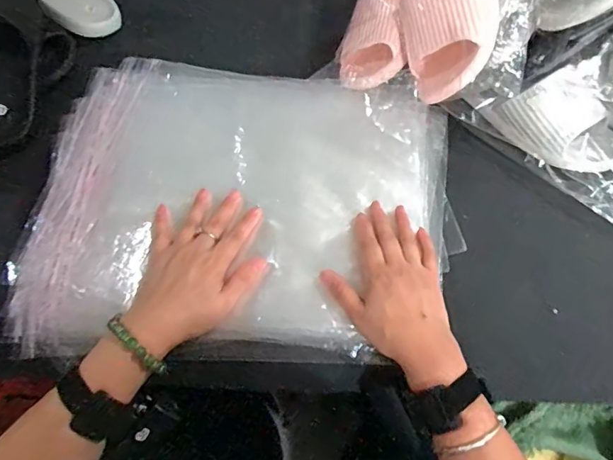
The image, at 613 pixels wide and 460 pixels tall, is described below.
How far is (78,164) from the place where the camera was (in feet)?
1.655

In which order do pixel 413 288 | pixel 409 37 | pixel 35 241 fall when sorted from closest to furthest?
pixel 413 288, pixel 35 241, pixel 409 37

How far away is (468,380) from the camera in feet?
1.263

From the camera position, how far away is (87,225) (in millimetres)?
468

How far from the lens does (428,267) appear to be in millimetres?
439

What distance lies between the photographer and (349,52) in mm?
570

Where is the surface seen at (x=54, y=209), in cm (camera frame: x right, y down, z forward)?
(-26.4, -2.2, 47.4)

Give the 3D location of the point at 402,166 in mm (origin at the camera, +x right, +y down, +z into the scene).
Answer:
(113, -74, 500)

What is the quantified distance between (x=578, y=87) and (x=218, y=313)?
0.488 meters

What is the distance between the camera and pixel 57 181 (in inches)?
19.67

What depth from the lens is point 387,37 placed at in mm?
535

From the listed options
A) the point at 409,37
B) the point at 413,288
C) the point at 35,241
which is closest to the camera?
the point at 413,288

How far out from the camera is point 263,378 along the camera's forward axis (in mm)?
436

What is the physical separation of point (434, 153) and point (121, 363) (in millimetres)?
391

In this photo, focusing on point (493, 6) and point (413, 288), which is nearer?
point (413, 288)

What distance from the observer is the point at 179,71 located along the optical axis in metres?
0.556

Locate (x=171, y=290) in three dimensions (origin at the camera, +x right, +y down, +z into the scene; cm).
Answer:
(-12.7, 5.7, 41.7)

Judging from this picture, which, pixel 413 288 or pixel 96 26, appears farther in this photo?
pixel 96 26

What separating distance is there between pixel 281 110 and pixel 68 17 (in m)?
0.347

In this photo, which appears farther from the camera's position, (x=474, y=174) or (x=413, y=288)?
(x=474, y=174)

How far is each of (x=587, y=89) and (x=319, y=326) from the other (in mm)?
424

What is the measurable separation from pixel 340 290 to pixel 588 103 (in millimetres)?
380

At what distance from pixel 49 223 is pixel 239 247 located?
0.195 metres
